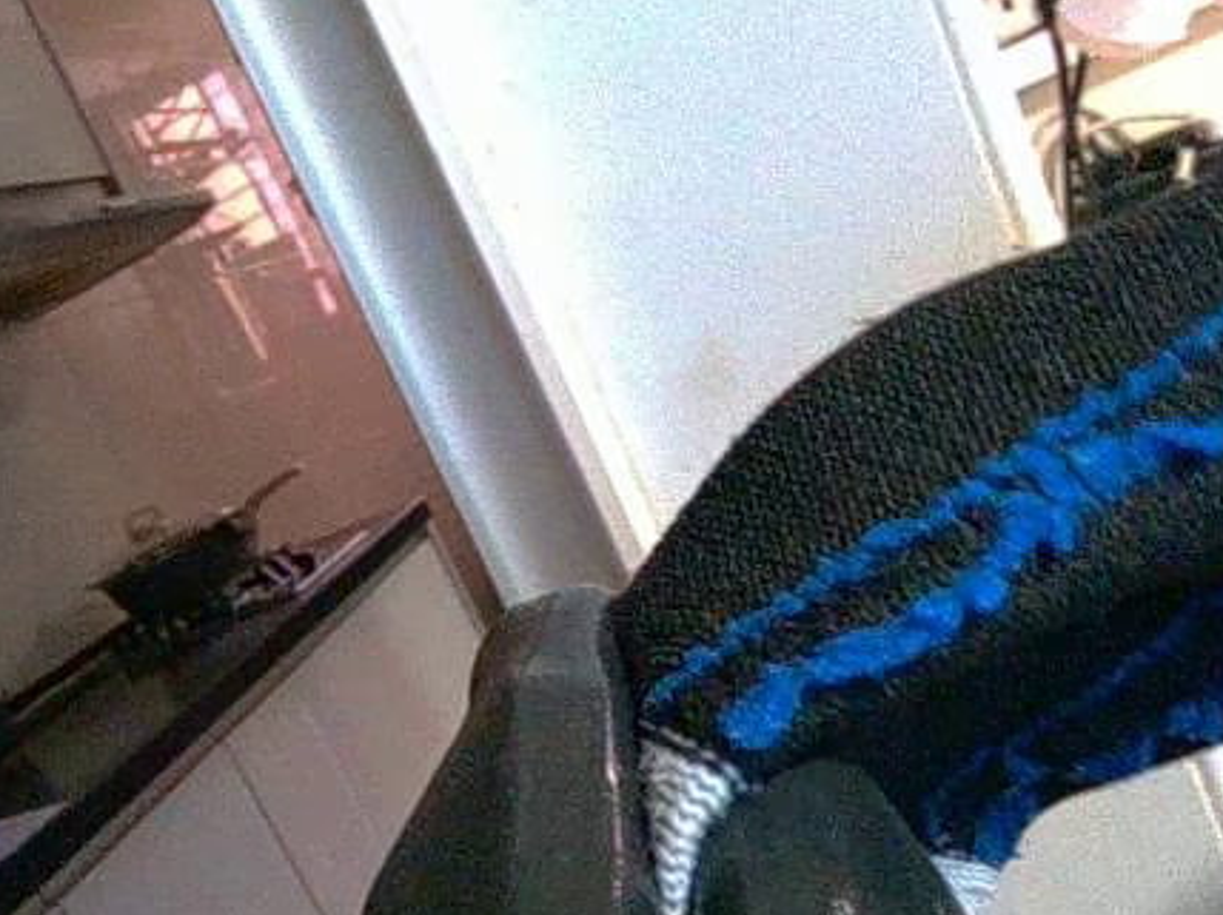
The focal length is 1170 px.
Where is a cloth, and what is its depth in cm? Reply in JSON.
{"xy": [1084, 517], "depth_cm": 6.9}
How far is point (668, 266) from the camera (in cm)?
35.0
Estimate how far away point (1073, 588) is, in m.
0.070
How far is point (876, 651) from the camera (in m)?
0.069
